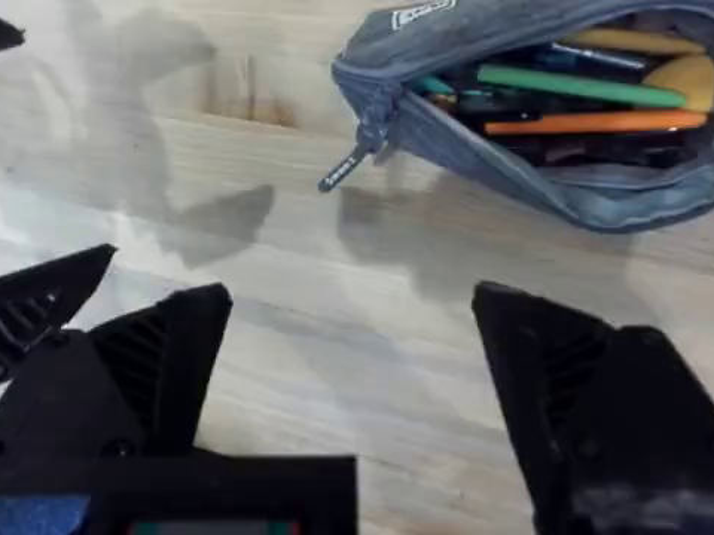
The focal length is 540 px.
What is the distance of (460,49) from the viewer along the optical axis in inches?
10.44

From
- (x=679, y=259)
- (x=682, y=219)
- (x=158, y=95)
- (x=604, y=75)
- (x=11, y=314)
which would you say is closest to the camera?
(x=11, y=314)

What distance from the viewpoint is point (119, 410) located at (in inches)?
5.41

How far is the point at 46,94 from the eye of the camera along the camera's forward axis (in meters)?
0.428

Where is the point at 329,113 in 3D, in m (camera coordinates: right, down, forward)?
(-0.019, -0.108, 0.380)

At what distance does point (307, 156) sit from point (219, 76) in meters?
0.087

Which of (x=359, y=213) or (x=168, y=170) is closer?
(x=359, y=213)

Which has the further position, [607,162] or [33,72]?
[33,72]

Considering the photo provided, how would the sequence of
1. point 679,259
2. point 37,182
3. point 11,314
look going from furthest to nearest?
point 37,182 > point 679,259 > point 11,314

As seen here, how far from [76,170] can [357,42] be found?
265 mm

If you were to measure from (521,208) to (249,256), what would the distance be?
205 mm

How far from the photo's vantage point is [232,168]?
1.336 ft

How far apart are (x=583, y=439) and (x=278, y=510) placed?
60 millimetres

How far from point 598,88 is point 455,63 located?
0.091 meters

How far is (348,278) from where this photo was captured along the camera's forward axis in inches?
16.08

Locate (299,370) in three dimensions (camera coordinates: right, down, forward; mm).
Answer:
(-46, 83, 438)

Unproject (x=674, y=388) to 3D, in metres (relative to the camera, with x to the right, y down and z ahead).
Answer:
(0.063, 0.024, 0.110)

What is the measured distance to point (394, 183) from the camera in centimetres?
38.2

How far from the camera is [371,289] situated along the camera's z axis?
407mm

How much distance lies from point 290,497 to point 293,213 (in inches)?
12.21

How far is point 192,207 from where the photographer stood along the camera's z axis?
0.423 meters

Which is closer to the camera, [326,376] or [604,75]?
[604,75]

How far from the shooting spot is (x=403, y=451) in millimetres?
435
